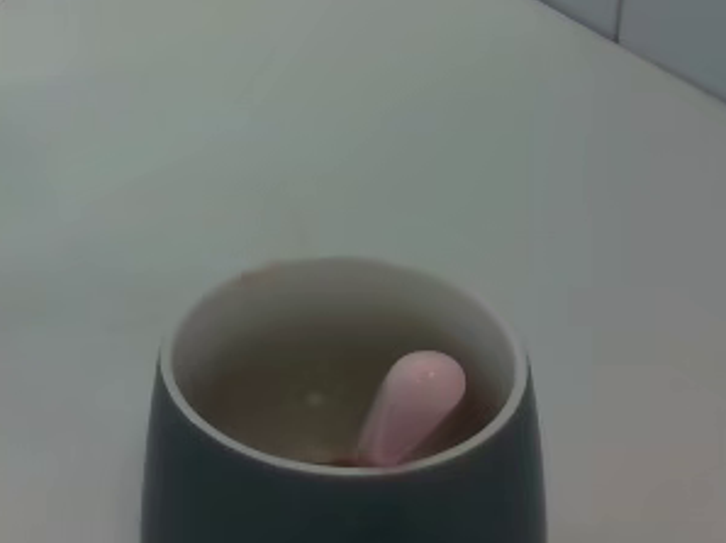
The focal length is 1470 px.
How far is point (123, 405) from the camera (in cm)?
44.1
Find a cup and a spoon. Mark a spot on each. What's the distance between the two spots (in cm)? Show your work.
Cup: pixel (347, 507), depth ~ 28.7 cm
Spoon: pixel (410, 407), depth ~ 28.3 cm
Difference across the image ~ 2.3 cm
Depth difference = 28.7 - 28.3 = 0.4 cm
Total distance = sqrt(difference across the image**2 + depth difference**2) = sqrt(2.3**2 + 0.4**2) = 2.3 cm
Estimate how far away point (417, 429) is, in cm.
28.6
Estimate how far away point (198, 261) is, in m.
0.508
